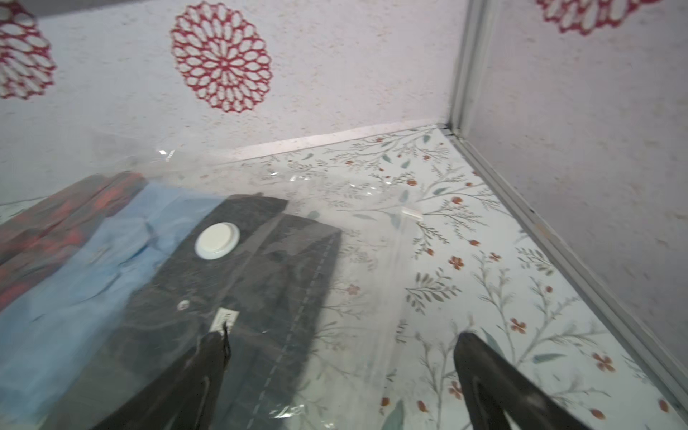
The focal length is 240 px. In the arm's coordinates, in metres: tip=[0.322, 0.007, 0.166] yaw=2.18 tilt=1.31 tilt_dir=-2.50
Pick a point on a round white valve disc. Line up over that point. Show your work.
Round white valve disc: pixel (216, 240)
Spot straight below the gripper: (370, 427)
Gap right in the picture ≈ -0.186 m
Gap up in the picture ≈ 0.176 m
Picture right, in the arm's axes = (cos(yaw), sin(yaw)) = (cos(2.18), sin(2.18)) = (-0.572, 0.820)
Picture up, in the arm's axes = (-sin(yaw), cos(yaw)) = (-0.820, -0.572)
Move = gap right × picture right + gap up × picture up = -0.186 × (-0.572, 0.820) + 0.176 × (-0.820, -0.572) = (-0.038, -0.253) m
Target = tip + move = (0.322, 0.007) + (-0.038, -0.253) = (0.284, -0.246) m
Distance to move = √((-0.038)² + (-0.253)²) = 0.256 m
Lined up before moving (within 0.02 m)? 0.256 ≥ 0.02, so no
